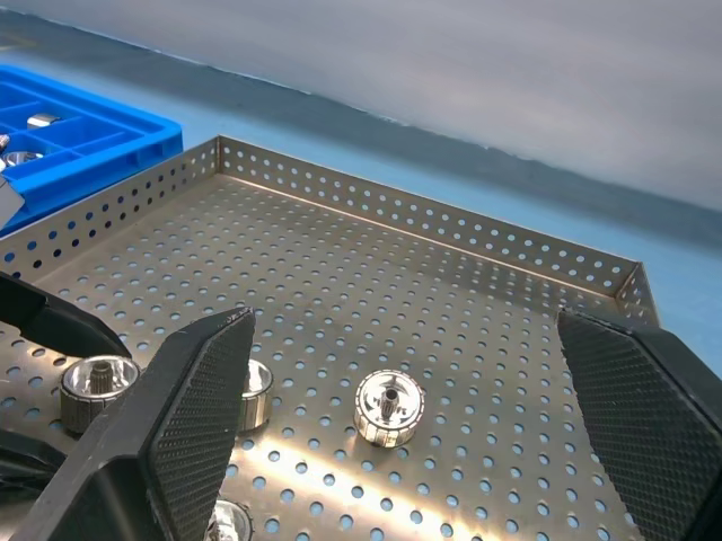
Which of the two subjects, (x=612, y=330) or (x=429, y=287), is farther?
(x=429, y=287)

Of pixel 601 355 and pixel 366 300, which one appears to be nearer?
pixel 601 355

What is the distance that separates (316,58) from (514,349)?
524 millimetres

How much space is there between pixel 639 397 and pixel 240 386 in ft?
0.24

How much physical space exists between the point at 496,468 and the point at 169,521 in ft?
0.71

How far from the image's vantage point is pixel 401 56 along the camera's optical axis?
61.4 cm

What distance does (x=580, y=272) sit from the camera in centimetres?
39.7

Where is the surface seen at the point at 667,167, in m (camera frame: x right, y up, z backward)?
(0.408, 0.135, -0.591)

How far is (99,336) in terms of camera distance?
0.764ft

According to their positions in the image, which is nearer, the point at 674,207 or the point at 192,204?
the point at 192,204

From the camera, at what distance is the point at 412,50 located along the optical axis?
605 mm

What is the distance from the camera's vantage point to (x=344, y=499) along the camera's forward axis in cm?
21.5

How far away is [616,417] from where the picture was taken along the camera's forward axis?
3.15 inches

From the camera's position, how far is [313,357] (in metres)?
0.28

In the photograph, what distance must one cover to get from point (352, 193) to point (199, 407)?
361mm

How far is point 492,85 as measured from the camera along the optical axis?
23.56 inches

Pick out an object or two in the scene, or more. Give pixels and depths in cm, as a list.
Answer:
- roller (389, 407): 23.2 cm

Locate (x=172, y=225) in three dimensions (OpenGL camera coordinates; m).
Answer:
(-0.155, 0.035, -0.368)
